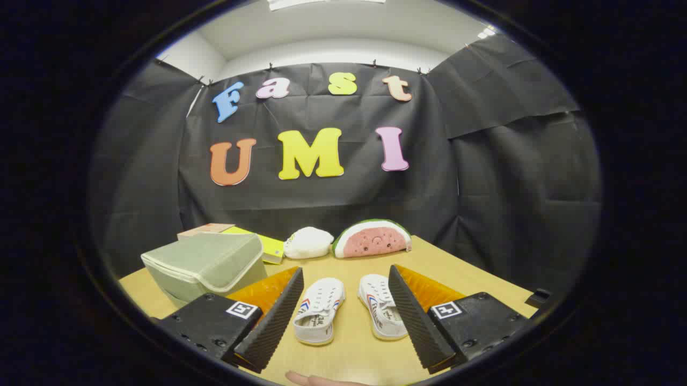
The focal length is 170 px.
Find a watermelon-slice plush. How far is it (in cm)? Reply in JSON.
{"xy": [375, 236], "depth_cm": 57.9}
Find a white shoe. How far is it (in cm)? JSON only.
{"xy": [382, 307], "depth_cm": 22.6}
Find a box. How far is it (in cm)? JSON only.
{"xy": [213, 228], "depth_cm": 50.4}
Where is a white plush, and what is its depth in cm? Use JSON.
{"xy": [306, 245], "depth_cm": 56.4}
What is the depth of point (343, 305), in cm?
28.8
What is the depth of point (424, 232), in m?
0.94
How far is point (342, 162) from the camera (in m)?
0.90
